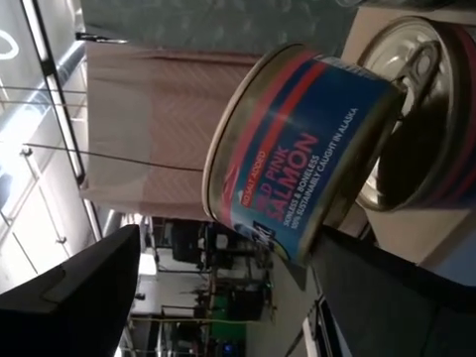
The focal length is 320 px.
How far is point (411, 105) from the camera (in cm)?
13.3
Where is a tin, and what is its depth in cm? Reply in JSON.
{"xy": [311, 114], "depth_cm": 10.0}
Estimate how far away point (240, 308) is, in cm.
450.5
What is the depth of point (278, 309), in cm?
377.9
